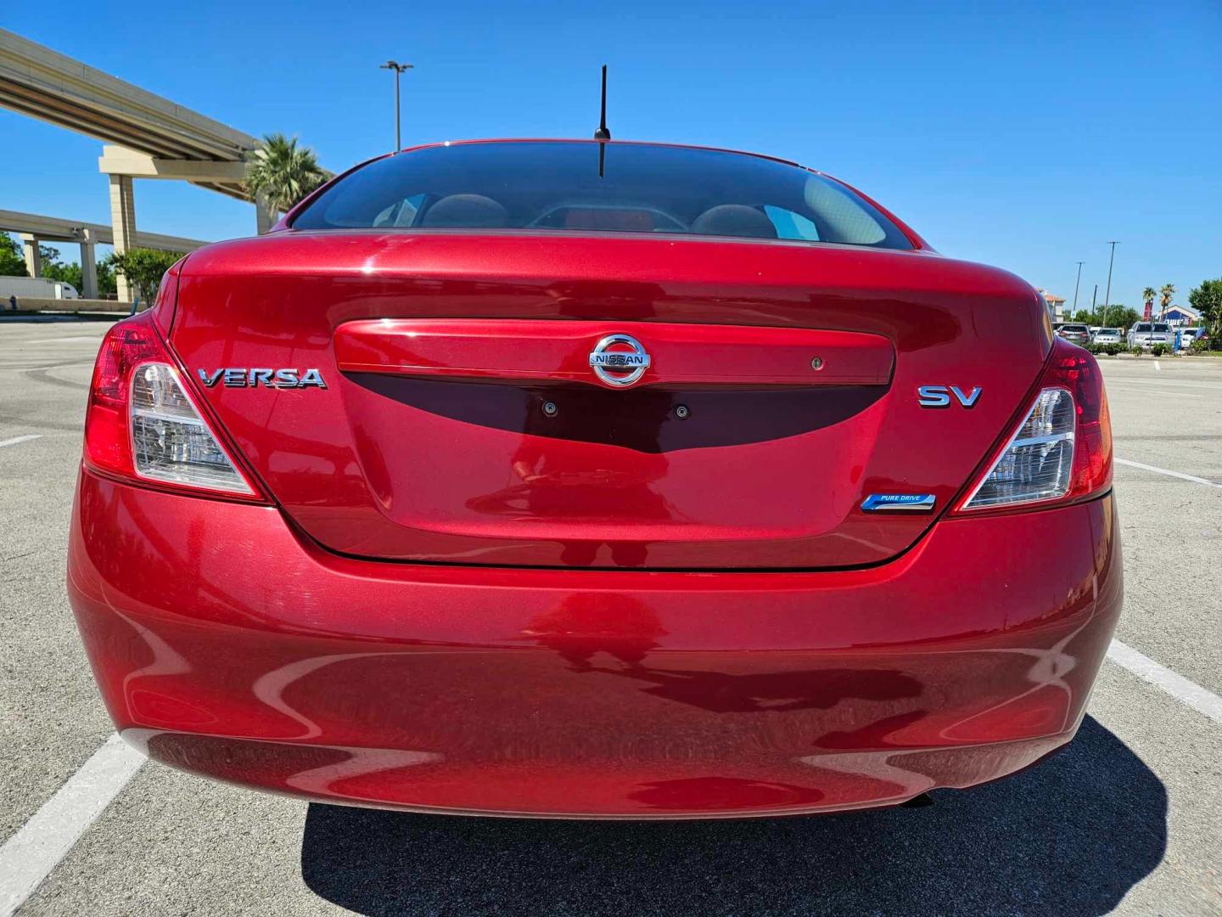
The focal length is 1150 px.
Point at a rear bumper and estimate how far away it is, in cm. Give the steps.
Location: (589, 663)
Edge pixels: (91, 655), (1095, 670)
Span in the image = sqrt((1095 - 91)^2 + (670 - 655)^2) = 1004 px
Actual span: about 149.1 cm
Depth = focal length * actual span / span in the image = 1150 * 149.1 / 1004 = 170.8 cm
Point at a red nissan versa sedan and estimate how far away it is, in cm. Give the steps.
Location: (596, 500)
Edge pixels: (83, 486), (1110, 508)
Span in the image = sqrt((1110 - 83)^2 + (508 - 486)^2) = 1027 px
Actual span: about 153.1 cm
Depth = focal length * actual span / span in the image = 1150 * 153.1 / 1027 = 171.4 cm
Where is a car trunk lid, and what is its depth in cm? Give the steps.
Location: (580, 445)
Edge pixels: (196, 378), (1014, 402)
Span in the image = sqrt((1014 - 196)^2 + (402 - 378)^2) = 818 px
Actual span: about 121.5 cm
Depth = focal length * actual span / span in the image = 1150 * 121.5 / 818 = 170.8 cm
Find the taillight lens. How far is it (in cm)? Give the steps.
Location: (153, 419)
Edge pixels: (102, 344), (238, 497)
Span in the image = sqrt((238 - 102)^2 + (497 - 344)^2) = 205 px
Actual span: about 31.9 cm
Depth = focal length * actual span / span in the image = 1150 * 31.9 / 205 = 179.0 cm
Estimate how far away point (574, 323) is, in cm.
168.4
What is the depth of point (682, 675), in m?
1.669
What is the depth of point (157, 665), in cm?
175.4
